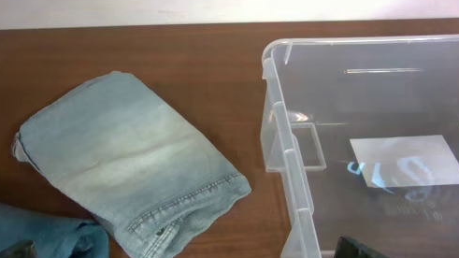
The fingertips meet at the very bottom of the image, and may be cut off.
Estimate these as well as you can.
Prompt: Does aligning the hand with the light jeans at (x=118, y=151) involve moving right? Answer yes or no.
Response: No.

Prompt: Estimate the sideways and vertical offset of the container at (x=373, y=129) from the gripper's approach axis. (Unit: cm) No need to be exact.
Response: 25 right; 9 down

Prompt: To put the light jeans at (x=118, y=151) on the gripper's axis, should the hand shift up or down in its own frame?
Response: down

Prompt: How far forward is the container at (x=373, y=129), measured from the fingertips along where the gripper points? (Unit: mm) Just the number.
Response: 312

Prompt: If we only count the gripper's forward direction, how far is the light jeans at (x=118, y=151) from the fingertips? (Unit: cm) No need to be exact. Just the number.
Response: 25

